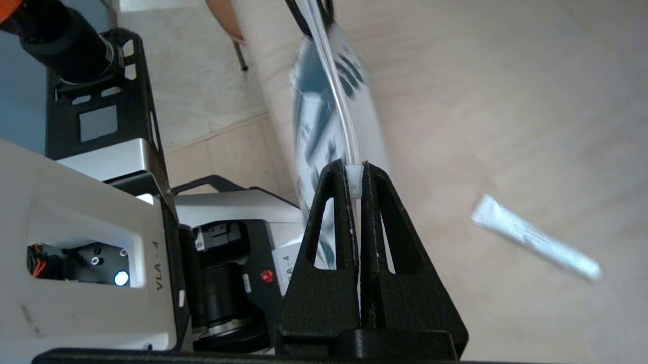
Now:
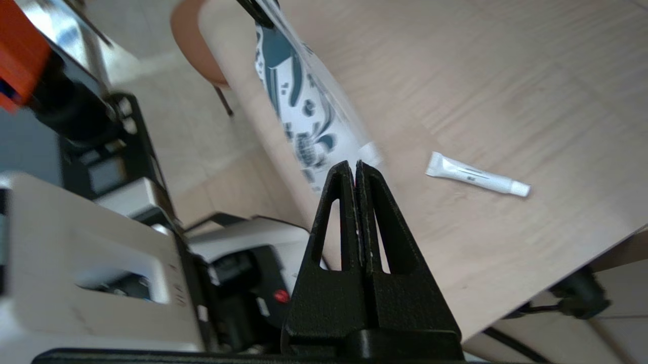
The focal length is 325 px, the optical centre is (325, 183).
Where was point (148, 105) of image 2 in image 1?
[158, 43]
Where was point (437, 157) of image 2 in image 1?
[488, 201]
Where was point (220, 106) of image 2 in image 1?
[235, 60]
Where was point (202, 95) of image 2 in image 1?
[217, 43]
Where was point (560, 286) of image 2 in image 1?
out of view
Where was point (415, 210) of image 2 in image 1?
[448, 260]
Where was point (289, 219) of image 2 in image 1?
[288, 195]
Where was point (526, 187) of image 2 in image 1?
[595, 266]
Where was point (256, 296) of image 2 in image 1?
[242, 271]
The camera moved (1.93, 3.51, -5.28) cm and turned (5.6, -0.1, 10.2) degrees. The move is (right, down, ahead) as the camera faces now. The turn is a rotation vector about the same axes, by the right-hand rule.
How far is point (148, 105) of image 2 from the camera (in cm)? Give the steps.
In image 1: (158, 43)
Lens distortion: small
Corrected for the turn = (158, 43) rotated by (-5.6, 0.1, -10.2) degrees = (145, 109)
Disparity in y = 109 − 105 = 4 px, too small to triangulate
Depth by eye ≈ 165.0 cm
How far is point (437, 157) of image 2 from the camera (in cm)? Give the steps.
In image 1: (488, 201)
Lens distortion: small
Corrected for the turn = (488, 201) rotated by (-5.6, 0.1, -10.2) degrees = (493, 203)
Disparity in x = 493 − 437 = 56 px
Pixels from centre = 493 − 325 = 168 px
Depth = (focal length × move right − pixels from centre × move ahead) ÷ disparity = (325 × 1.93 − 168 × (-5.28)) ÷ 56 = (627.25 − (-887.04)) ÷ 56 = 1514.29 ÷ 56 = 27.0 cm
